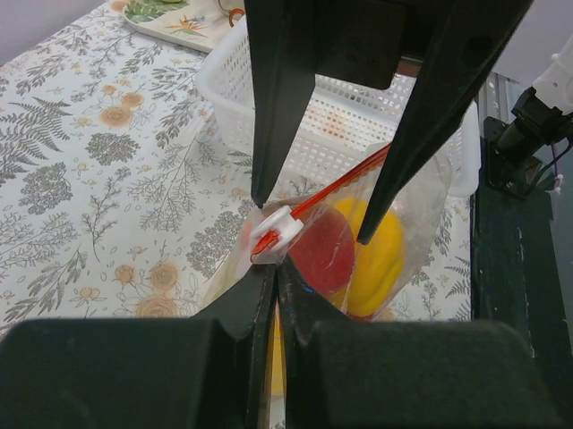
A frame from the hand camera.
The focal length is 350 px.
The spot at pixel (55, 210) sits 38.4 cm from the camera.
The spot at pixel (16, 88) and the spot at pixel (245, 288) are 54.1 cm apart.
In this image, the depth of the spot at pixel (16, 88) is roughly 46.8 cm.
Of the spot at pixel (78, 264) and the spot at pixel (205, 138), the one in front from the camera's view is the spot at pixel (78, 264).
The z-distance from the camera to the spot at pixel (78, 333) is 3.2 cm.
